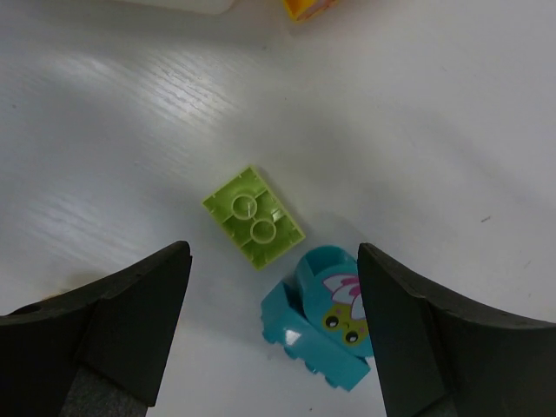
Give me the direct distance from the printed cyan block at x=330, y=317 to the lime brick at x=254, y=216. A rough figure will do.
7 cm
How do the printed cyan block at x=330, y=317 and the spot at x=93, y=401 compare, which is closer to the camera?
The spot at x=93, y=401
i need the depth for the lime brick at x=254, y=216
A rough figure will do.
17 cm
